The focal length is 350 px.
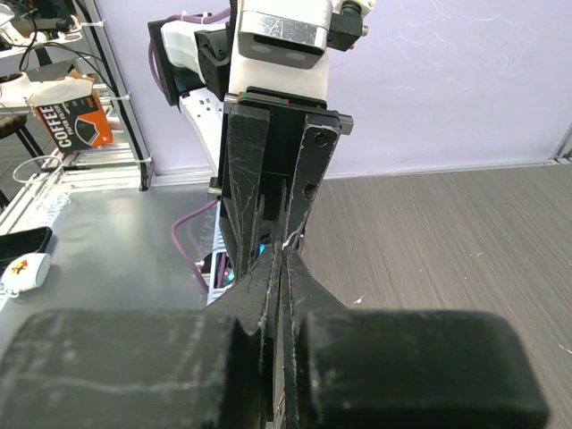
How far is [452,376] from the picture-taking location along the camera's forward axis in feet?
0.10

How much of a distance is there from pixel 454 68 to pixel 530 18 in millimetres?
147

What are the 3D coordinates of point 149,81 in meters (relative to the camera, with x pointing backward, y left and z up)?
(-0.673, 0.266, 0.256)

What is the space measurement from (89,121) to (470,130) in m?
0.93

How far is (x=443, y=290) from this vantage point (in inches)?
22.04

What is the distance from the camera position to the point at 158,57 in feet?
1.60

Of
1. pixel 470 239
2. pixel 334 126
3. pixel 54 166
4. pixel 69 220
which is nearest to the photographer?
pixel 334 126

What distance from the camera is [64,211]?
73.4 centimetres

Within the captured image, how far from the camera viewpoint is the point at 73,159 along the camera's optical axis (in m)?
0.89

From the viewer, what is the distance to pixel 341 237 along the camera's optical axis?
652 mm

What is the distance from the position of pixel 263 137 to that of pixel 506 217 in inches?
25.69

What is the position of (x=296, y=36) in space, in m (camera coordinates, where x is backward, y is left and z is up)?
(-0.157, -0.004, 0.080)

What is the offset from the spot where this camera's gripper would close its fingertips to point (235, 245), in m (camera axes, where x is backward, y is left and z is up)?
(-0.095, 0.033, -0.004)

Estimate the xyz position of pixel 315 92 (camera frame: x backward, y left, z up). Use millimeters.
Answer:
(-206, -16, 72)

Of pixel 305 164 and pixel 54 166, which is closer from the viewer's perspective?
pixel 305 164

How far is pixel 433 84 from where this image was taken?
2.391 feet

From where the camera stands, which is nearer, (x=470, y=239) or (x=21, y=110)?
(x=470, y=239)

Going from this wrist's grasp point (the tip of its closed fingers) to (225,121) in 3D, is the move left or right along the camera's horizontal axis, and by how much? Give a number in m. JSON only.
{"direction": "left", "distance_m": 0.035}

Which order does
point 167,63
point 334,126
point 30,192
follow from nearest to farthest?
point 334,126
point 167,63
point 30,192

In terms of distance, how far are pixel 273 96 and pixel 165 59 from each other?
1.186 ft

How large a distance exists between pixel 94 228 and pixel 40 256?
11.0 cm

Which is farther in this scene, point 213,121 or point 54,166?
point 54,166

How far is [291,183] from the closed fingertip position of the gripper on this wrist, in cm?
7.2

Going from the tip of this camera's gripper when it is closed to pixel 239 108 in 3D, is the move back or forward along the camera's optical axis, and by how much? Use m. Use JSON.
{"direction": "forward", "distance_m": 0.043}

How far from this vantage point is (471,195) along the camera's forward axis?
0.73 metres

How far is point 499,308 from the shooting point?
53.1cm

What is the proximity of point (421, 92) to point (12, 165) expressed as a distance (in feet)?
8.65
